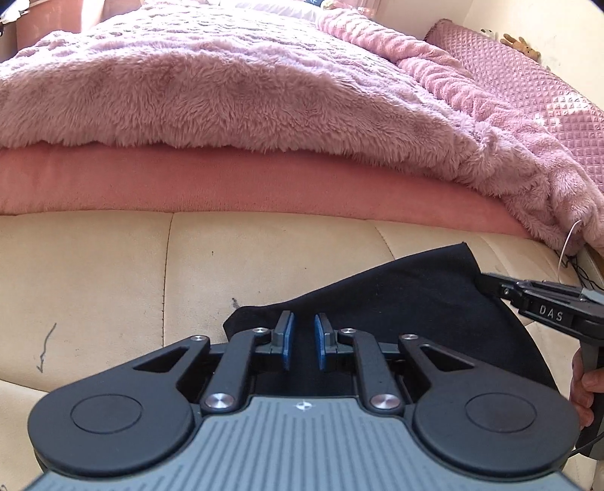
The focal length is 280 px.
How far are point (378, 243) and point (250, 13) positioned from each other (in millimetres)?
1519

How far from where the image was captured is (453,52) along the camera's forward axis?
1349 mm

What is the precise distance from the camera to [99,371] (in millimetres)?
126

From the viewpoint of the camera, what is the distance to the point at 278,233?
0.24m

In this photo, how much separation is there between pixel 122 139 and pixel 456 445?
31.3 centimetres

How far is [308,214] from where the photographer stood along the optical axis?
269 mm

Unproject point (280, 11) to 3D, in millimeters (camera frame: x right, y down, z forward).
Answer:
(-144, -1534, 1304)

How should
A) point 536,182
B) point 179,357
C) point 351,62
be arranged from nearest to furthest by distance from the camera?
1. point 179,357
2. point 536,182
3. point 351,62

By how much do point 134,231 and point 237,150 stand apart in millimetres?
135

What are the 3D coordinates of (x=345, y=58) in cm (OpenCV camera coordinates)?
(11.2, -50.1, 59.9)

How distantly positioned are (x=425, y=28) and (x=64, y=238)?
2.46 metres

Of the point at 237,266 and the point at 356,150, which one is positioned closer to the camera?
the point at 237,266

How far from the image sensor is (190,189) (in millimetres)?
245

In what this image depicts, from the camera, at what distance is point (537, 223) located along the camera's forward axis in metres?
0.41

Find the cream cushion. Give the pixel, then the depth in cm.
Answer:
(113, 272), 17.2 cm

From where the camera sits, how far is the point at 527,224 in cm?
42.2

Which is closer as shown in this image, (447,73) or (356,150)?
(356,150)

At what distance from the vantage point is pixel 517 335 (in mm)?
186
